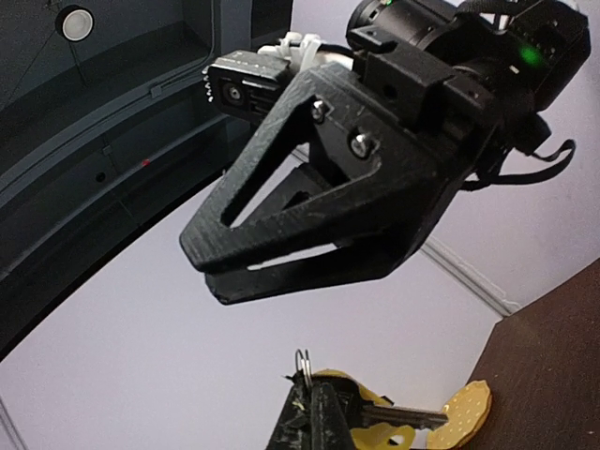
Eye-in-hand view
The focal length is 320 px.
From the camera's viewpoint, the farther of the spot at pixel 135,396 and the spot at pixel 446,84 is the spot at pixel 135,396.
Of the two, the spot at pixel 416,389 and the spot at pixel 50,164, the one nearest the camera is the spot at pixel 416,389.
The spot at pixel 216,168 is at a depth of 3.38m.
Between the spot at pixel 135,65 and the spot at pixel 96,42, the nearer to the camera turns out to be the spot at pixel 96,42.
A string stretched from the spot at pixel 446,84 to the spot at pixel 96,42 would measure 2.76m.
